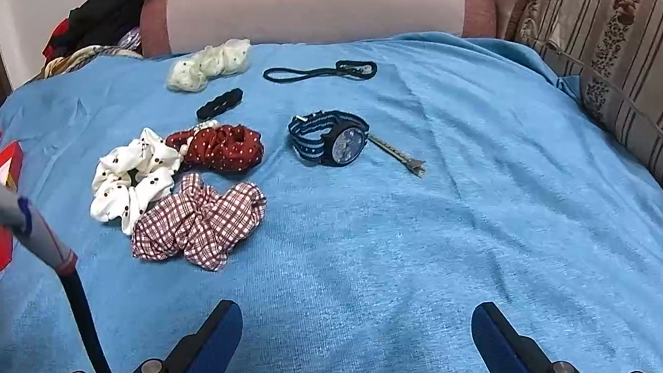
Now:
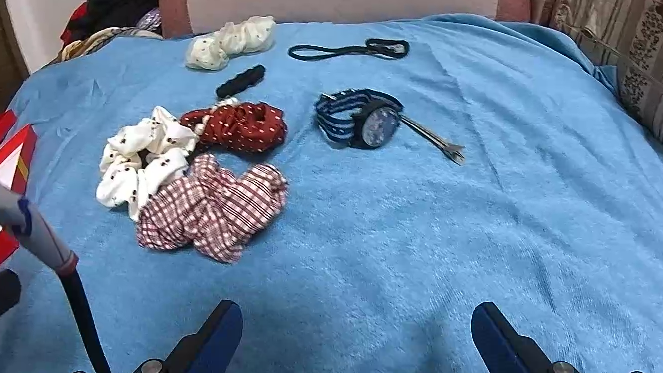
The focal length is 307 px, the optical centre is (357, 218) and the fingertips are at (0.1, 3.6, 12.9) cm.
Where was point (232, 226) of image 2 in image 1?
[218, 236]
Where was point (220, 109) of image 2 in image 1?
[202, 131]
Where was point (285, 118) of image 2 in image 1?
[262, 139]
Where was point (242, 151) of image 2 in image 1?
[223, 170]
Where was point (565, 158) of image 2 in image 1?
[522, 167]
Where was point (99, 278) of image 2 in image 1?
[93, 288]
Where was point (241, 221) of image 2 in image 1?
[225, 233]
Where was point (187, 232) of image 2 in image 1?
[178, 243]
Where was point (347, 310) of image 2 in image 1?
[321, 308]
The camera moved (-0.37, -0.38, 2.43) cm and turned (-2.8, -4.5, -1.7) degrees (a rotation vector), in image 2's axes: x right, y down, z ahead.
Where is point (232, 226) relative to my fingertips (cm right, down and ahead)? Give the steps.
Match in image 1: (218, 236)
Lens distortion: too large to triangulate
Depth ≈ 15.4 cm
Right of the camera ≈ -6.6 cm
Down from the camera ≈ 0.4 cm
From the fingertips = (right, down, depth) - fingertips = (-6.6, 0.4, 15.4) - (0.1, 3.6, 12.9) = (-6.7, -3.2, 2.5) cm
Between the fingers? no
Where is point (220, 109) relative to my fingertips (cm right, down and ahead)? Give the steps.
Match in image 1: (202, 131)
Lens distortion: too large to triangulate
Depth ≈ 21.3 cm
Right of the camera ≈ -10.8 cm
Down from the camera ≈ -8.6 cm
From the fingertips = (right, down, depth) - fingertips = (-10.8, -8.6, 21.3) - (0.1, 3.6, 12.9) = (-10.9, -12.2, 8.4) cm
Between the fingers? no
